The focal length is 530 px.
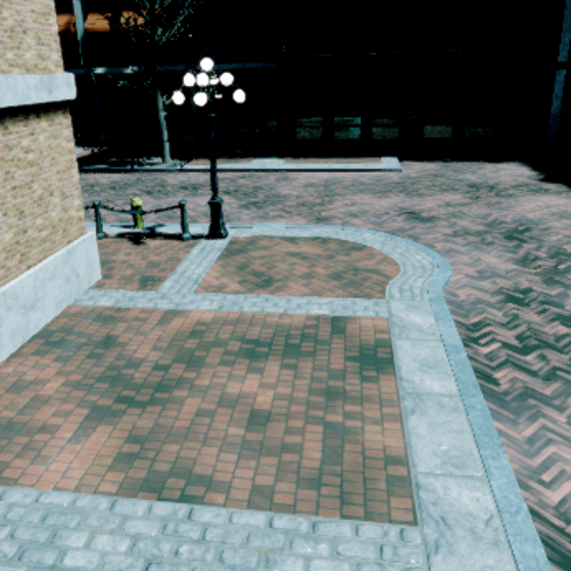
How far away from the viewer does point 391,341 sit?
23.6 ft

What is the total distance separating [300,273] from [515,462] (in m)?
4.97

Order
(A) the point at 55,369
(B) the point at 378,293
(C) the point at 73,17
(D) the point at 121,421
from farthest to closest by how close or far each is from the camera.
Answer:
(C) the point at 73,17 → (B) the point at 378,293 → (A) the point at 55,369 → (D) the point at 121,421

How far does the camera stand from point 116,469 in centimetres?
503

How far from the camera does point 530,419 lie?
586 cm

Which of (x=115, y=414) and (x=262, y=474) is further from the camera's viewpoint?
(x=115, y=414)

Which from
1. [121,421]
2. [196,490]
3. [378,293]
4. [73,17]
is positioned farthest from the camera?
[73,17]

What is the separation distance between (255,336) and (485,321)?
340 cm

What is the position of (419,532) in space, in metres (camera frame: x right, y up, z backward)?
(1.04, -1.91, -4.35)

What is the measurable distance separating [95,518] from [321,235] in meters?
8.29

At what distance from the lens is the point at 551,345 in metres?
7.30

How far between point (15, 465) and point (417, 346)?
4.78 meters

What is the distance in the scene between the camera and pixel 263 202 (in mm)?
14917

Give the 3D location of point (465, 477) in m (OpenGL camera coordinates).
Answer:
(1.58, -1.67, -4.88)

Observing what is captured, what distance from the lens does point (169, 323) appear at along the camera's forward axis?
7766mm

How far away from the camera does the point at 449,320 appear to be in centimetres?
766

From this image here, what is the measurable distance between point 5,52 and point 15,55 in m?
0.21

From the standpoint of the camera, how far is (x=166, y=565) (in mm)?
4074

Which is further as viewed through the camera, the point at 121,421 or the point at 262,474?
the point at 121,421

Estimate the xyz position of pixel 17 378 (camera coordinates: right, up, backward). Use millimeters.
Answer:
(-3297, -1116, -6463)

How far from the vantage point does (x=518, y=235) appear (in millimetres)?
11665

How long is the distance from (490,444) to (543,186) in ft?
42.8

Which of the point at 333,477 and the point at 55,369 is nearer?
the point at 333,477
